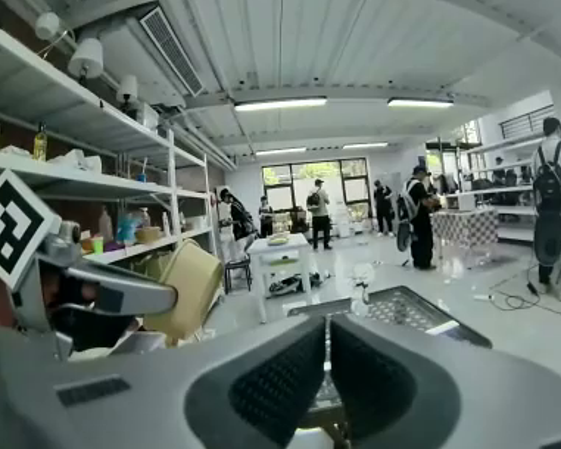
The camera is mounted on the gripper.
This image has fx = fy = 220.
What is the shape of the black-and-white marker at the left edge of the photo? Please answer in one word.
Square
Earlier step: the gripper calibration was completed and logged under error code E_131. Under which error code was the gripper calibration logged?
Error code E_131
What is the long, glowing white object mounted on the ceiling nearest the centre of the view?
It is a ceiling light fixture.
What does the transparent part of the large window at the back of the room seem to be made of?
It seems to be made of glass.
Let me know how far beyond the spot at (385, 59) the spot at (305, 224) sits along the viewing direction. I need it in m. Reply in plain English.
The offset in depth of the spot at (305, 224) relative to the spot at (385, 59) is 2.9 m.
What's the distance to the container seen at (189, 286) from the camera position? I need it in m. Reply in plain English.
The container seen at (189, 286) appears at a camera distance of 0.2 m.
